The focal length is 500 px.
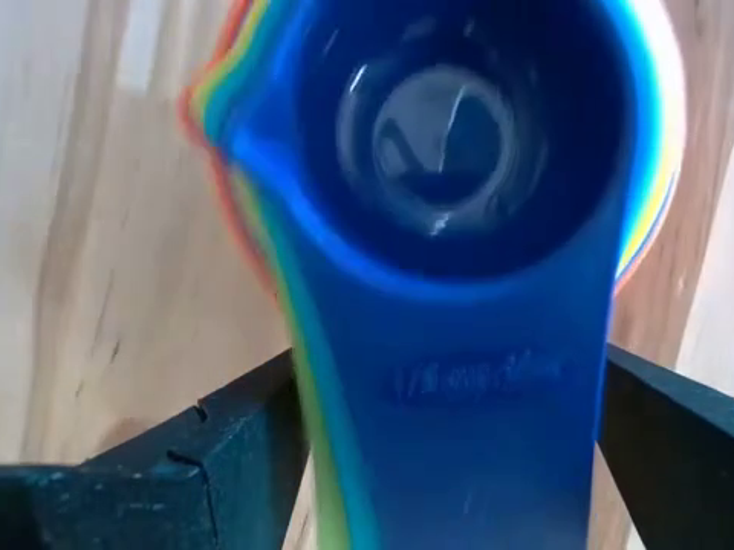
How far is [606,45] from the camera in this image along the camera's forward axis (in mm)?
69

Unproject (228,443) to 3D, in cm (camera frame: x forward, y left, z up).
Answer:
(6.4, 1.7, -2.1)

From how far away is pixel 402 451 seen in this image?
7.6cm

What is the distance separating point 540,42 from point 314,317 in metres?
0.055

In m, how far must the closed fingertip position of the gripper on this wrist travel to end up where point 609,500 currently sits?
0.080

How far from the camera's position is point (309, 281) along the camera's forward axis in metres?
0.074

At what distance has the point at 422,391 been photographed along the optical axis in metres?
0.073

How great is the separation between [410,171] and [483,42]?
0.077 feet

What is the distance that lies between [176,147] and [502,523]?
0.415ft

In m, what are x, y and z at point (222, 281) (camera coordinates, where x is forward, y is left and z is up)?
(0.147, 0.041, -0.002)

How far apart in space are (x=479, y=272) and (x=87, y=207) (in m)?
0.123

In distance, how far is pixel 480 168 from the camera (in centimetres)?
8.2

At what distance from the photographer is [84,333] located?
151mm

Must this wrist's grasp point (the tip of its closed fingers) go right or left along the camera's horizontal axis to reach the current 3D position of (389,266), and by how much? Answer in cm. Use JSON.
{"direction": "left", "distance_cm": 1.7}

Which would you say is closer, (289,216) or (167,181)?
(289,216)

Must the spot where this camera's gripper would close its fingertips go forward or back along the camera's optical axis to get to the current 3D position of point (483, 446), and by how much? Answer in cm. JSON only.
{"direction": "back", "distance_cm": 3.4}

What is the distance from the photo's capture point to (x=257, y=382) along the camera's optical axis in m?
0.083

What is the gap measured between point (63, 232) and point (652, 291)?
171mm

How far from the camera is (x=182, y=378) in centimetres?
15.0

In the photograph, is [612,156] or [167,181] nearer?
[612,156]

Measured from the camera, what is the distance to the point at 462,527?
3.06 inches

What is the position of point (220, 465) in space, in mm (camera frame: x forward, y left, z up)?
(63, 18, -23)

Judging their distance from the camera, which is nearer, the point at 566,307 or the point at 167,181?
the point at 566,307

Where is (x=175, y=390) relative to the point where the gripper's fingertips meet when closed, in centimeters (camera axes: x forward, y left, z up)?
(4.2, 7.6, -1.5)
